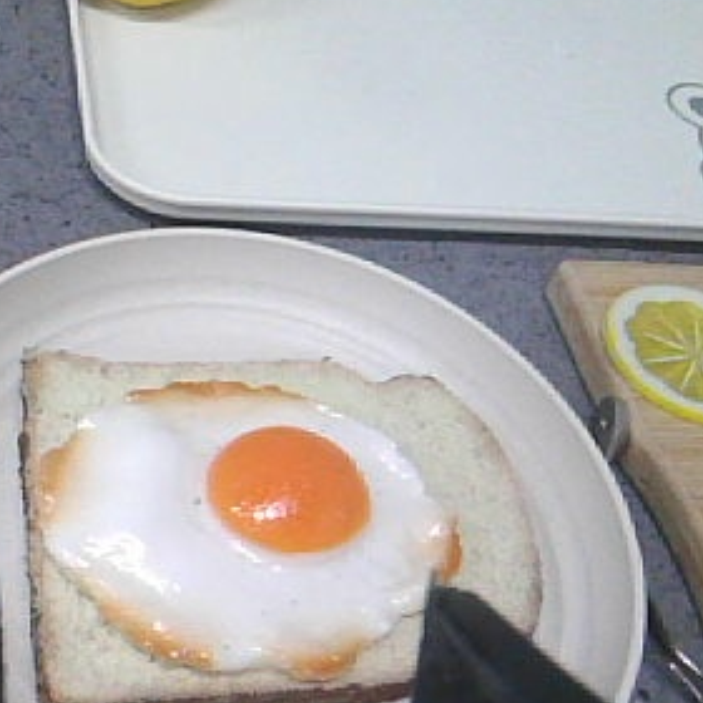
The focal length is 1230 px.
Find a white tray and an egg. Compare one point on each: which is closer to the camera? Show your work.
White tray: pixel (483, 53), depth ≈ 53.0 cm
Egg: pixel (242, 528), depth ≈ 30.6 cm
Depths: 30.6 < 53.0
Closer: egg
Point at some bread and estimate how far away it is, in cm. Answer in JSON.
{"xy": [96, 679], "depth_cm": 28.2}
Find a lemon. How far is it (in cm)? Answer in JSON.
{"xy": [689, 347], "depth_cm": 39.4}
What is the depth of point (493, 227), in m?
0.440
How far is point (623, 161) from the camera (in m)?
0.491
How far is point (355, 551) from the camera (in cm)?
31.0
